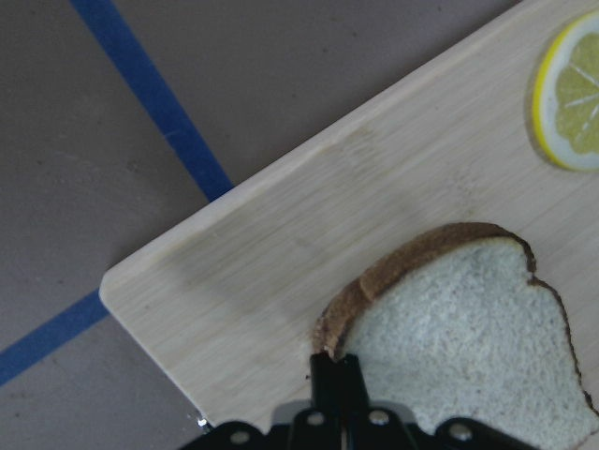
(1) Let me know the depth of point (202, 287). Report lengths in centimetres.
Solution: 14.0cm
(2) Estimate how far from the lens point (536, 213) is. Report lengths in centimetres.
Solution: 17.1cm
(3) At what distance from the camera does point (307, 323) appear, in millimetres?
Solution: 154mm
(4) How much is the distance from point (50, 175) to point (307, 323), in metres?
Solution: 0.095m
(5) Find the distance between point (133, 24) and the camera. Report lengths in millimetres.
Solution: 126mm
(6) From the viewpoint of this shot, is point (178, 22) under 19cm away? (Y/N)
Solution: Y
